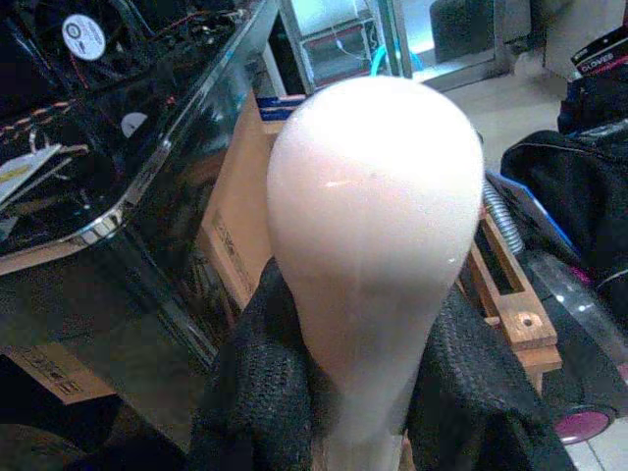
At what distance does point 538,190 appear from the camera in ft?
2.085

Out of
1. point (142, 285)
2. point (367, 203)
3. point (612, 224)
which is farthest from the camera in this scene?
point (612, 224)

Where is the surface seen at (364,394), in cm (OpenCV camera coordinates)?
(0.8, 2.6, 6.6)

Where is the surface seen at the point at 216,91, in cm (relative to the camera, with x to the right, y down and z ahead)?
(-10.5, -15.3, 42.9)

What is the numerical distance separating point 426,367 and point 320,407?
0.021 meters

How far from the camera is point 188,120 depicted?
13.29 inches

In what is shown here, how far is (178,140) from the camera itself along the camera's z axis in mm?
307

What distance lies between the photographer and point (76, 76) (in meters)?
0.507

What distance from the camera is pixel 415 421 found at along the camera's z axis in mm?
71

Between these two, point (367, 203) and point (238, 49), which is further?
point (238, 49)

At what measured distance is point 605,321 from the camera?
531 mm

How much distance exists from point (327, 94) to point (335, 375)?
44mm

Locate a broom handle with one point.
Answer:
[375,205]

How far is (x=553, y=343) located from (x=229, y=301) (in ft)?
0.906

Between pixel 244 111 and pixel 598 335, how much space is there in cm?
59.3

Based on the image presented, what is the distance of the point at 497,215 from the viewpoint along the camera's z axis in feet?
1.748

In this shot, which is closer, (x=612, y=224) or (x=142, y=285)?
(x=142, y=285)

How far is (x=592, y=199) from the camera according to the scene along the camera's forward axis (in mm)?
576
